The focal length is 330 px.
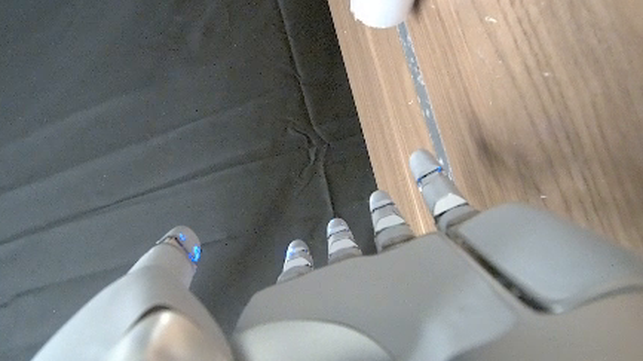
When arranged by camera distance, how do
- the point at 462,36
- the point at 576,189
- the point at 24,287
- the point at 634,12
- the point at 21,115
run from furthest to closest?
the point at 21,115 → the point at 24,287 → the point at 462,36 → the point at 576,189 → the point at 634,12

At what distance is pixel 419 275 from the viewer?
0.206 ft

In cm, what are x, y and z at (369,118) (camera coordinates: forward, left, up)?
(46.9, -6.4, 8.0)

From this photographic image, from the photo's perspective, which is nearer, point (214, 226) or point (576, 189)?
point (576, 189)

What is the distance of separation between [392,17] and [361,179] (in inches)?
13.70

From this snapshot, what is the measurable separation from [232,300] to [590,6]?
0.52 m

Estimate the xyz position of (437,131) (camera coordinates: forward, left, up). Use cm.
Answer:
(26.1, -8.7, 3.4)

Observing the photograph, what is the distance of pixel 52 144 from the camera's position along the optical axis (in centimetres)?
55.5

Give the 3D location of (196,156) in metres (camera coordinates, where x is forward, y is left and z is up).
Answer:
(0.550, 0.216, 0.037)

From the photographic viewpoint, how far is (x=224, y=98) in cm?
56.6

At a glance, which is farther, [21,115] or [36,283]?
[21,115]

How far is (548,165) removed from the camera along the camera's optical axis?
155 mm

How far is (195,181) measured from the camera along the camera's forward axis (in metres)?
0.54

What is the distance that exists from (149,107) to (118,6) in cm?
20.8

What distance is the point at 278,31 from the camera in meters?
0.59

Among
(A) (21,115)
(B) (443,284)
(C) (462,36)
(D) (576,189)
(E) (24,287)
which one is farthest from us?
(A) (21,115)

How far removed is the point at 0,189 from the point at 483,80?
0.76 metres

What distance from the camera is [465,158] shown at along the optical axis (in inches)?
8.97

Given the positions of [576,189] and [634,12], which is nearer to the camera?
[634,12]

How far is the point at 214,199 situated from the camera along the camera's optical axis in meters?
0.54

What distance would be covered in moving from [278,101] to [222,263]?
26.9cm

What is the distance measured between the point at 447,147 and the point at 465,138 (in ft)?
0.09

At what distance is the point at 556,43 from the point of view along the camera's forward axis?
0.14m
